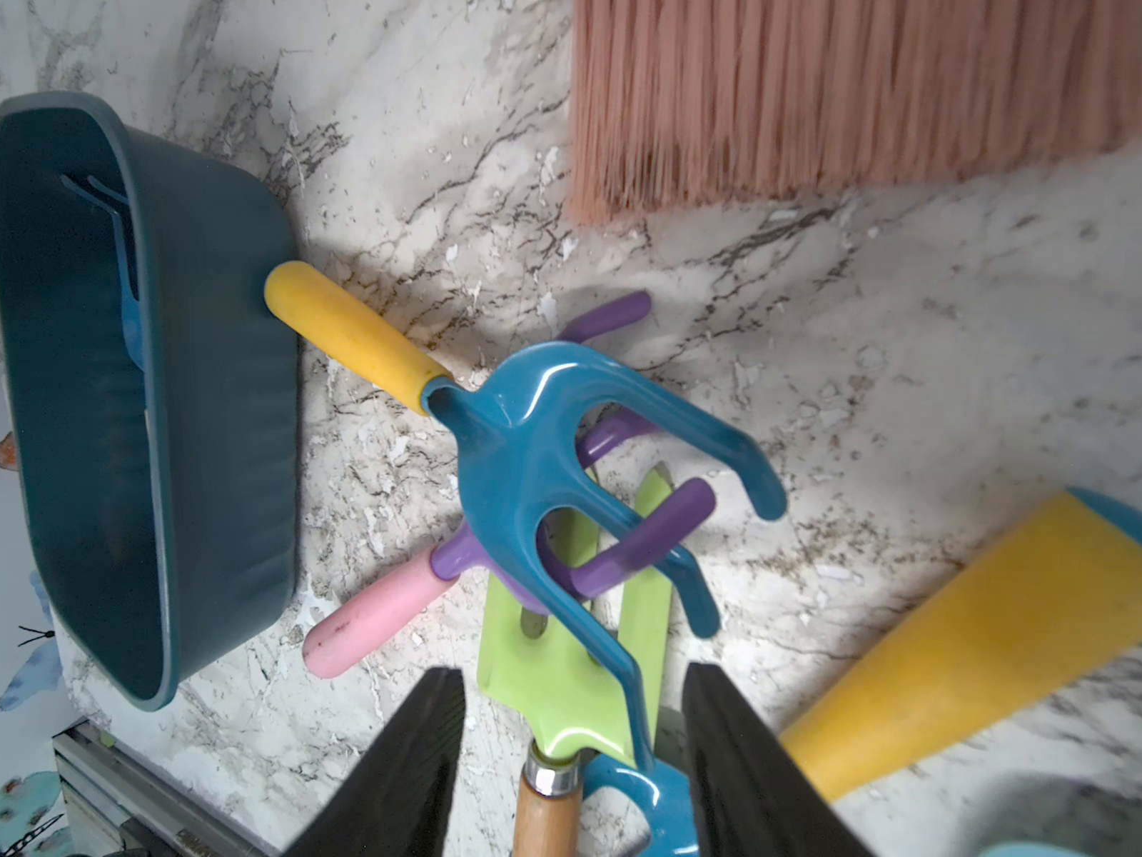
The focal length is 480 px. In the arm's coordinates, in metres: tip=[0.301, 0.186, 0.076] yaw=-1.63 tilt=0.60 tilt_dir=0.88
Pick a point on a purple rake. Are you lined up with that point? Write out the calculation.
Purple rake: pixel (641, 540)
Spot straight below the gripper: (659, 577)
Offset right in the picture ≈ 0.007 m (measured in the arm's xy plane; from this camera angle, the point appears left of the landing spot)
Offset up in the picture ≈ 0.024 m
Picture right, in the arm's axes = (cos(yaw), sin(yaw)) = (cos(-1.63), sin(-1.63)) = (-0.059, -0.998)
Picture up, in the arm's axes = (-sin(yaw), cos(yaw)) = (0.998, -0.059)
Move = offset right × picture right + offset up × picture up = 0.007 × (-0.059, -0.998) + 0.024 × (0.998, -0.059) = (0.024, -0.008) m
Target = tip + move = (0.301, 0.186) + (0.024, -0.008) = (0.325, 0.178) m
Length of the move = √(0.024² + (-0.008)²) = 0.025 m
Lined up (within 0.02 m)? 0.025 ≥ 0.02, so no
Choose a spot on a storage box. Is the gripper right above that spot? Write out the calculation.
Storage box: pixel (227, 416)
Spot straight below the gripper: (659, 577)
Offset right in the picture ≈ -0.176 m
Offset up in the picture ≈ 0.041 m
Picture right, in the arm's axes = (cos(yaw), sin(yaw)) = (cos(-1.63), sin(-1.63)) = (-0.059, -0.998)
Picture up, in the arm's axes = (-sin(yaw), cos(yaw)) = (0.998, -0.059)
Move = offset right × picture right + offset up × picture up = -0.176 × (-0.059, -0.998) + 0.041 × (0.998, -0.059) = (0.051, 0.173) m
Target = tip + move = (0.301, 0.186) + (0.051, 0.173) = (0.352, 0.359) m
Length of the move = √(0.051² + 0.173²) = 0.180 m
Lined up (within 0.02 m)? 0.180 ≥ 0.02, so no
